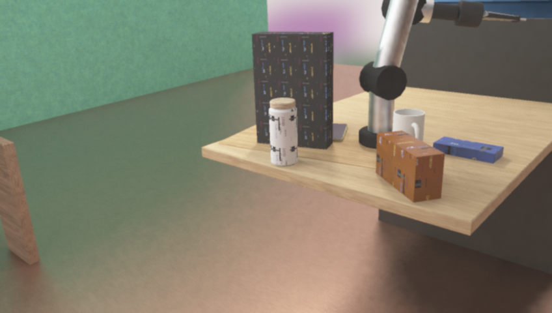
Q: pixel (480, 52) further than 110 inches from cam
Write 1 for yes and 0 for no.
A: 0
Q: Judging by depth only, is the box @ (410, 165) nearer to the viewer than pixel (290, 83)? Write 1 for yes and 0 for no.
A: 1
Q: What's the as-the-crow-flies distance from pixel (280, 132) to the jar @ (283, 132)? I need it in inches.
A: 0.3 inches
